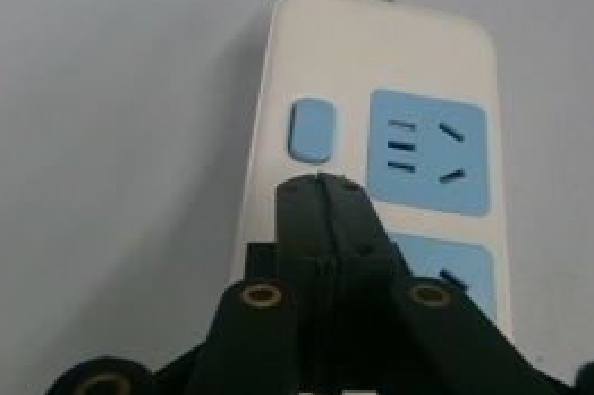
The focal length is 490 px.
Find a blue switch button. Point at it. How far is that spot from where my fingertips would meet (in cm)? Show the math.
Where the fingertips would meet: at (311, 216), depth ≈ 11.4 cm
Blue switch button: at (314, 114), depth ≈ 13.4 cm
Ahead = object depth - fingertip depth = 13.4 - 11.4 = 2.0 cm
Right of the fingertips ≈ 0.2 cm
Down from the fingertips ≈ -2.6 cm
Straight-line distance = √(ahead² + right² + down²) = √(2.0² + 0.2² + (-2.6)²) = 3.3 cm
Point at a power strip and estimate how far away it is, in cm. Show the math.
Pixel: (377, 112)
Opposite edges: (252, 136), (501, 177)
Size in pixels = √((501 - 252)² + (177 - 136)²) = 252 px
Physical size ≈ 6.9 cm
Depth = focal length × physical size / size in pixels = 490 × 6.9 / 252 = 13.4 cm
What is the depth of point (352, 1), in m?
0.151
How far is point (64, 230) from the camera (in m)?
0.145
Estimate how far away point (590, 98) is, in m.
0.186
